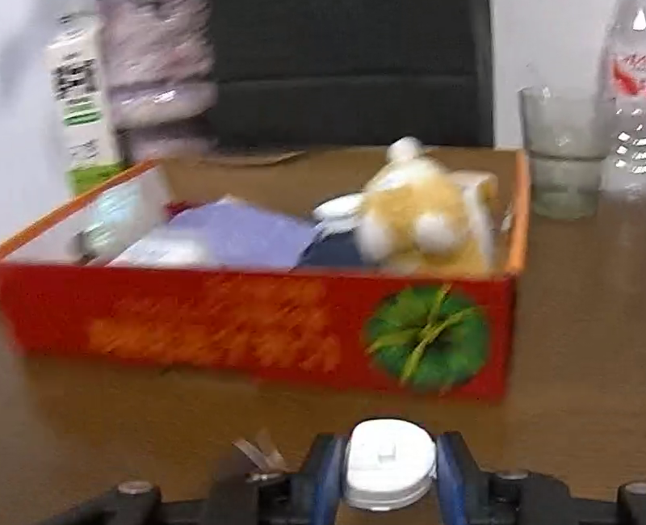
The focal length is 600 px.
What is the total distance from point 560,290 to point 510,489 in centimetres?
30.1

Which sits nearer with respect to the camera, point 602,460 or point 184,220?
point 602,460

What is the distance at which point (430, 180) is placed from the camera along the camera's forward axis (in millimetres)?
283

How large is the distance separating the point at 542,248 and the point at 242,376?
0.814 ft

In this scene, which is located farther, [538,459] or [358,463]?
[538,459]

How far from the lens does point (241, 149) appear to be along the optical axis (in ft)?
1.839

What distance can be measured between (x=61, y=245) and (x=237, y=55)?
240 mm

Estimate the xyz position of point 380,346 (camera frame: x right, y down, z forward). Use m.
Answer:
(0.026, 0.038, 0.274)

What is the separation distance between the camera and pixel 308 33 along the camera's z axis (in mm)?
497

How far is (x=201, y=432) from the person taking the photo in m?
0.279

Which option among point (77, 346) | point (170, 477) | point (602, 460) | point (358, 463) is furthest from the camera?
point (77, 346)

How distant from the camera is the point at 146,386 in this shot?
0.318 m

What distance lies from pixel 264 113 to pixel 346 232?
186mm

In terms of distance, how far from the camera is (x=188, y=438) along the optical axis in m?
0.275

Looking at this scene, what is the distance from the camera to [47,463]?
265 millimetres

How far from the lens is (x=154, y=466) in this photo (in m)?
0.259

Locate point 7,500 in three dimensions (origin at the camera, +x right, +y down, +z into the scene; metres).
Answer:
(-0.153, 0.108, 0.242)

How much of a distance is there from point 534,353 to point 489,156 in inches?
7.19

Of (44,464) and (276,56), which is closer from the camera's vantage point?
(44,464)

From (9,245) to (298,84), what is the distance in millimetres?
282

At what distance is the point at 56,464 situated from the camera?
26.4 centimetres

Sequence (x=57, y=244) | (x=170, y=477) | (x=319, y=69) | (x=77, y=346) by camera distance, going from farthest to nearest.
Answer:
(x=319, y=69) > (x=57, y=244) > (x=77, y=346) > (x=170, y=477)

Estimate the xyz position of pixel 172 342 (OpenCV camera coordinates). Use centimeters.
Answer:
(-8.1, 4.2, 31.4)
